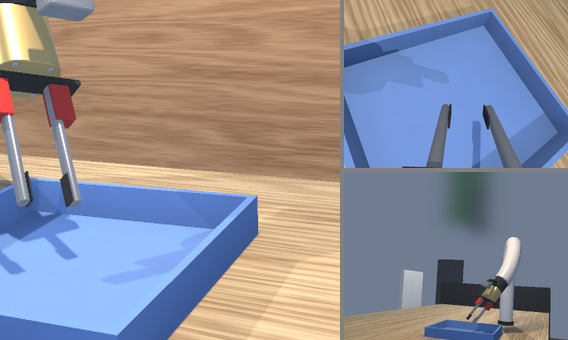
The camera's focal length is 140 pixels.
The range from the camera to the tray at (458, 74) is 22.9 cm.
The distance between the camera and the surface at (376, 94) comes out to 19.0 cm.
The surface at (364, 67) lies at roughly 19.9 cm from the camera.
